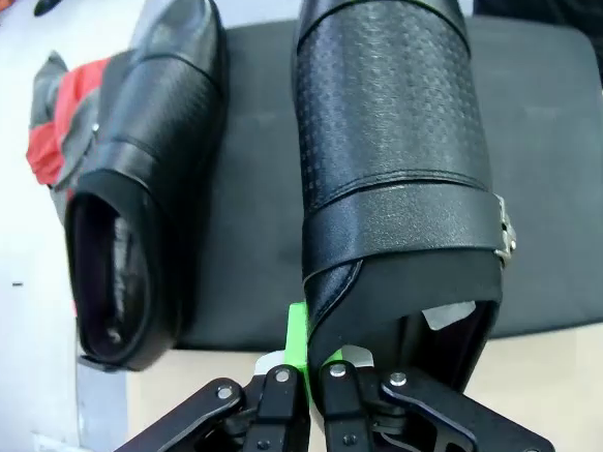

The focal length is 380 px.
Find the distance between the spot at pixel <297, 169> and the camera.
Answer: Approximately 271 millimeters
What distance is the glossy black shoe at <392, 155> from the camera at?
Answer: Approximately 109 millimeters
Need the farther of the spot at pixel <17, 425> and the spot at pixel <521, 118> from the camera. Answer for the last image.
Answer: The spot at pixel <17, 425>
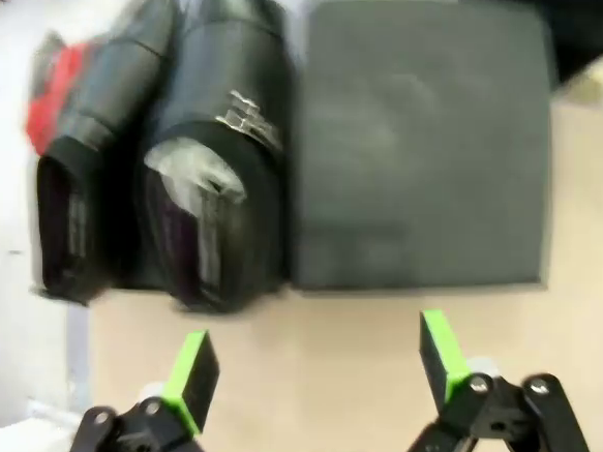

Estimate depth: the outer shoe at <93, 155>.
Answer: Approximately 224 millimeters
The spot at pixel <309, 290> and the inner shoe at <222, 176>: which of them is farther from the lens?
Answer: The spot at pixel <309, 290>
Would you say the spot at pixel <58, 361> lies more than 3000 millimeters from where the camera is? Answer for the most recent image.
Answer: No
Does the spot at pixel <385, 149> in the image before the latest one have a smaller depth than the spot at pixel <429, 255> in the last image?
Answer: Yes
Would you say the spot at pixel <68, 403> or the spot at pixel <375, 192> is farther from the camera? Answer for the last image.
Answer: The spot at pixel <68, 403>
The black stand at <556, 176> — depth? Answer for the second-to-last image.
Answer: Approximately 246 millimeters
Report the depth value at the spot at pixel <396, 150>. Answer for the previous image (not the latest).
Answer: Approximately 109 millimeters
